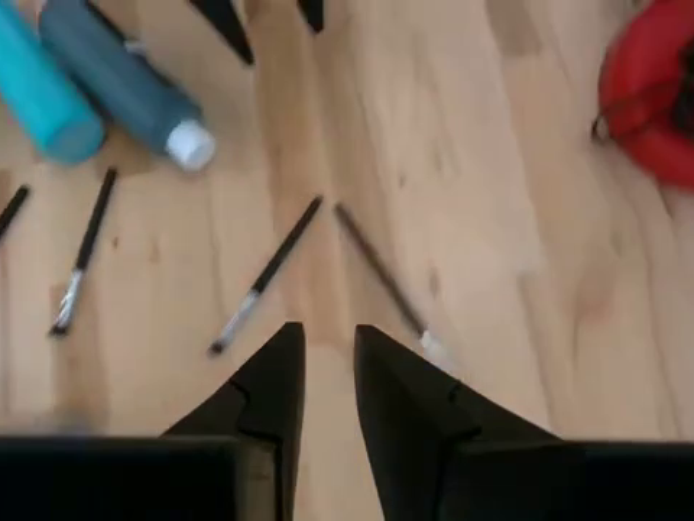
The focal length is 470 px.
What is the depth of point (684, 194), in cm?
30.1
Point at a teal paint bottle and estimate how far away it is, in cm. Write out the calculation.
Position in the image: (48, 106)
Opposite edges: (2, 95), (52, 58)
Span in pixels = √((52 − 2)² + (95 − 58)²) = 62 px
Physical span ≈ 4.5 cm
Depth = focal length × physical span ÷ span in pixels = 470 × 4.5 ÷ 62 = 34.1 cm
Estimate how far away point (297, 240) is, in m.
0.333
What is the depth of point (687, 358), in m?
0.287
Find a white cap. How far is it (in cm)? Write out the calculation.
Position in the image: (190, 143)
Opposite edges: (174, 129), (207, 161)
Span in pixels = √((207 − 174)² + (161 − 129)²) = 46 px
Physical span ≈ 3.1 cm
Depth = focal length × physical span ÷ span in pixels = 470 × 3.1 ÷ 46 = 31.7 cm
